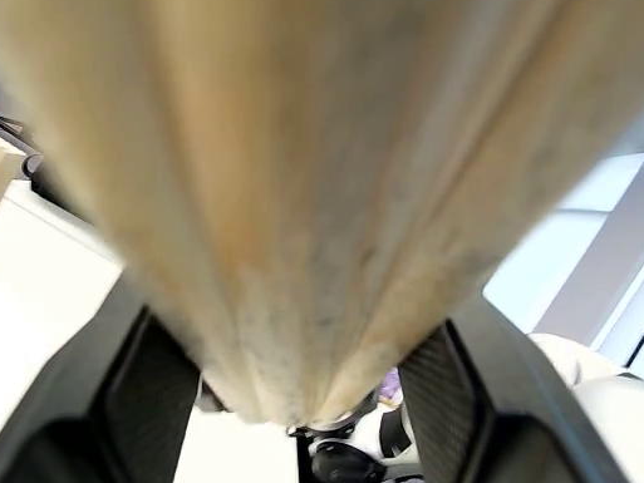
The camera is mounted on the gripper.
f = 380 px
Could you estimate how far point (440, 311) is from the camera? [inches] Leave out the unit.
2.4

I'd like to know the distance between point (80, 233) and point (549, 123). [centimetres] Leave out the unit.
80.1

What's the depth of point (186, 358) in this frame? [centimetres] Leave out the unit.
7.0

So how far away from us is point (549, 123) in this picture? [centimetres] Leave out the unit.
3.8

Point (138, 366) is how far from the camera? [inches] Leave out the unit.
2.3

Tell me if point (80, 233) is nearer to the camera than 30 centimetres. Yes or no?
No.

